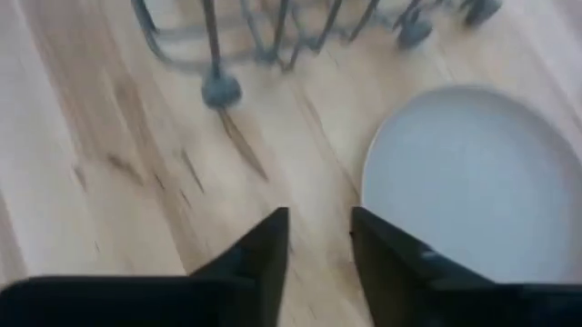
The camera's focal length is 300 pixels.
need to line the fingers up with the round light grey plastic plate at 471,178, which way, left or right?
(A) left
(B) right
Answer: (B)
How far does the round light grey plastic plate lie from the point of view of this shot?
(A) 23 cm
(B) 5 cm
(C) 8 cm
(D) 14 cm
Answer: (A)
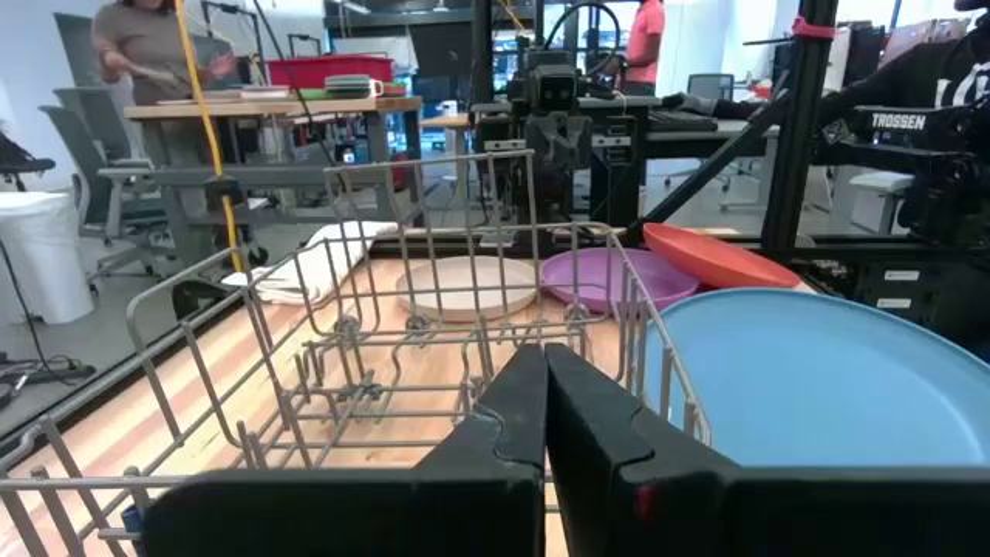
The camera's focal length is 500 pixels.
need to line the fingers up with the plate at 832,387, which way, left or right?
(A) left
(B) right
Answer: (B)
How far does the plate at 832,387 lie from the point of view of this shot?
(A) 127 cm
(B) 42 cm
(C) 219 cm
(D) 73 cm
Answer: (B)
